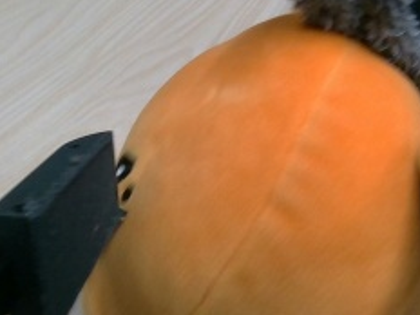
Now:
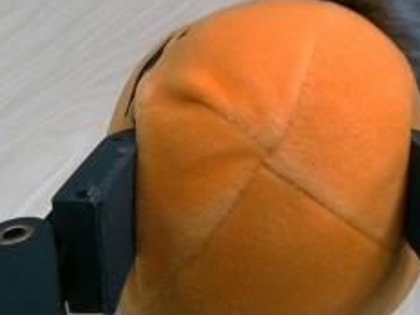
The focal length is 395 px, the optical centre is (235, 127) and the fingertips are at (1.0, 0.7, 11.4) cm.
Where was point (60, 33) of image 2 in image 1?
[88, 34]
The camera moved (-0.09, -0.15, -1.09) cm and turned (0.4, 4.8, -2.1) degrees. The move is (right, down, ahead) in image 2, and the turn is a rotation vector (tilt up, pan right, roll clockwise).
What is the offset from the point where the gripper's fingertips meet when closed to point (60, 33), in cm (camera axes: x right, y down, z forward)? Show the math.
Same point in image 1: (88, 34)
Lens distortion: small
Without the rotation = (88, 34) rotated by (-0.4, -4.8, 2.1) degrees = (53, 28)
Parallax in x = 53 - 60 = -7 px, too small to triangulate
Depth ~ 31.6 cm
Right of the camera = (x - centre x) * depth / focal length = (60 - 235) * 31.6 / 395 = -14.0 cm
Down from the camera = (y - centre y) * depth / focal length = (33 - 127) * 31.6 / 395 = -7.5 cm
Offset = (right, down, depth) - fingertips = (-14.0, -7.5, 31.6) - (1.0, 0.7, 11.4) = (-15.0, -8.2, 20.2) cm
Between the fingers? no
